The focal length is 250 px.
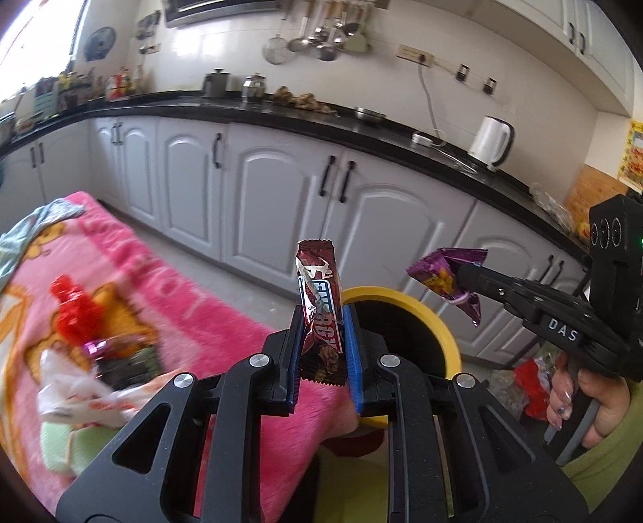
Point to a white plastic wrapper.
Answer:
[81,396]

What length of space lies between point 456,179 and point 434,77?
69.4cm

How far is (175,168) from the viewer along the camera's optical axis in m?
0.85

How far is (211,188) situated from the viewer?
2.761 ft

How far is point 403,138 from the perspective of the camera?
79.7 centimetres

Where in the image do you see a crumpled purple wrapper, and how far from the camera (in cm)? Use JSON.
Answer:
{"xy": [438, 271], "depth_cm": 16.7}

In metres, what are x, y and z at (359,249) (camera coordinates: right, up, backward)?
(0.120, 0.020, -0.784)

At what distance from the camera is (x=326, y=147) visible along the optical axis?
644mm

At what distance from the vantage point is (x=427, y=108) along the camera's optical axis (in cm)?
91.9

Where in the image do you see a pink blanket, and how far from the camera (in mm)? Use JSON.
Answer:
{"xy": [193, 306], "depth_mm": 288}

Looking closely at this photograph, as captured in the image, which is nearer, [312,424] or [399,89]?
[312,424]

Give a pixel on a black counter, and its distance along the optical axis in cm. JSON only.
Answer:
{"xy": [361, 132], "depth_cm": 60.5}

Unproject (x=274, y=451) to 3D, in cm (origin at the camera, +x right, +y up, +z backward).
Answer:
(-4.4, -18.4, -17.5)

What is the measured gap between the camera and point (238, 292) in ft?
3.41

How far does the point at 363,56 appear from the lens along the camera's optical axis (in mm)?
875

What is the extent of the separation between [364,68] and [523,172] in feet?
3.08

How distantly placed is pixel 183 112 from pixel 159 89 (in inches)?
43.80

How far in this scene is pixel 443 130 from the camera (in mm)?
949

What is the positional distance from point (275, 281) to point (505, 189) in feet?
3.04

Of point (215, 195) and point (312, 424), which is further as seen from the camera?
point (215, 195)

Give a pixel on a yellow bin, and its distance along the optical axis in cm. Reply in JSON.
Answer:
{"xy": [435, 320], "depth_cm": 43.8}

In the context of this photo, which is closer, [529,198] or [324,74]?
[529,198]

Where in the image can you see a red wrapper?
(73, 314)
